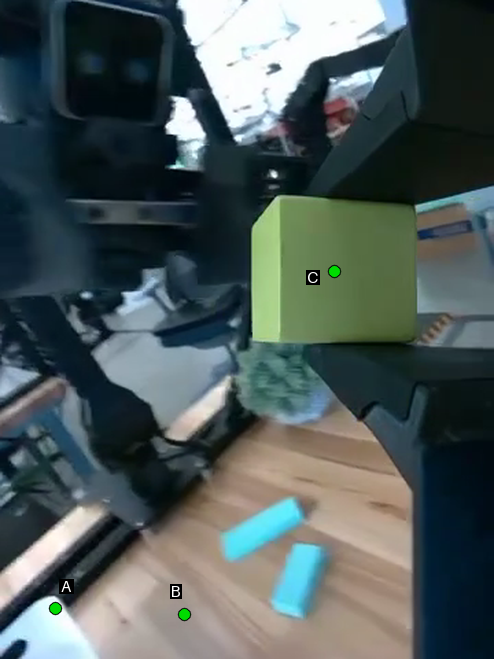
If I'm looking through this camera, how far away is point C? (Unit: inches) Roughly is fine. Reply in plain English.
Relative to the camera, point C sits at a depth of 3 in.
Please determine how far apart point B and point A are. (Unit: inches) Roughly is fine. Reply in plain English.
Point B and point A sit about 5 in from each other.
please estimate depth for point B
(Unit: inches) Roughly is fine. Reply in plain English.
The distance from the camera to point B is 17 in.
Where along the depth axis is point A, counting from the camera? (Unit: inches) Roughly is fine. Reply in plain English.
In camera coordinates, point A has a depth of 16 in.
